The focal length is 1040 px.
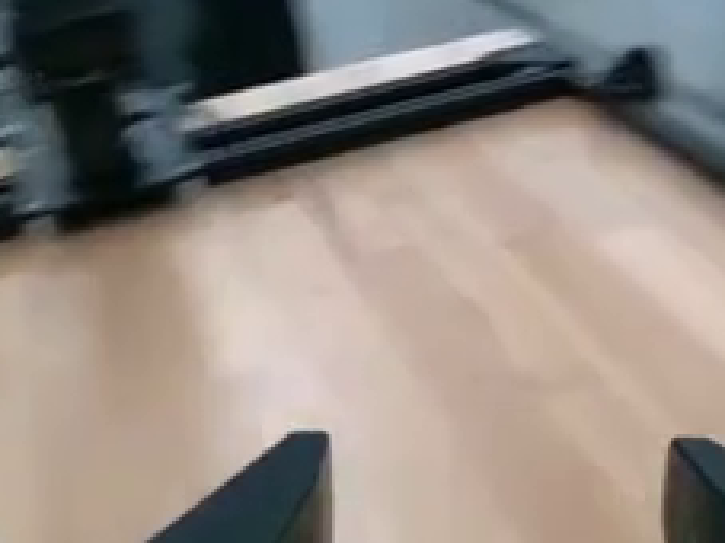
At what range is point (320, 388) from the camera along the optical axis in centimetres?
54.4

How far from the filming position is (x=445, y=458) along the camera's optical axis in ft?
1.582

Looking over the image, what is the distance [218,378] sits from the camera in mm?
567

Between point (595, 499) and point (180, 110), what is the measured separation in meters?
0.488

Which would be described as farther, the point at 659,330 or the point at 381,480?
the point at 659,330

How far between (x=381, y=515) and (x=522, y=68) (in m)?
0.515

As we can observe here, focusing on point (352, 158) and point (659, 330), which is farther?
point (352, 158)

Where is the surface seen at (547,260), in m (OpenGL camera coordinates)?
(0.114, 0.006, -0.626)

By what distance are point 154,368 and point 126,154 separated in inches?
9.16

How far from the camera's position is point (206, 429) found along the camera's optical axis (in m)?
0.529

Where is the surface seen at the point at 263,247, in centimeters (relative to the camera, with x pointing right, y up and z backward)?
(-6.4, 1.5, -69.2)

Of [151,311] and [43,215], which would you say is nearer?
[151,311]

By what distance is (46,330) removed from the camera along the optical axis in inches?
25.21

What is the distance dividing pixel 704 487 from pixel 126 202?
0.712 metres

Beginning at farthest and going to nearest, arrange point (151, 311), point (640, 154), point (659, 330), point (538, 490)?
point (640, 154), point (151, 311), point (659, 330), point (538, 490)

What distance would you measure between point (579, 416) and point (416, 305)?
0.142m

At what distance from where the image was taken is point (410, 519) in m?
0.452

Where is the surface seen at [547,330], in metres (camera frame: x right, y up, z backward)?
(0.102, -0.033, -0.561)

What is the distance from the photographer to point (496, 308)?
588 millimetres

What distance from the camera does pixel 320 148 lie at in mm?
810

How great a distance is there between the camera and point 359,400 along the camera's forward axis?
53.1 cm

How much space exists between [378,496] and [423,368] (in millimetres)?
97

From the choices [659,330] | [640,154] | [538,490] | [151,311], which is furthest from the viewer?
[640,154]
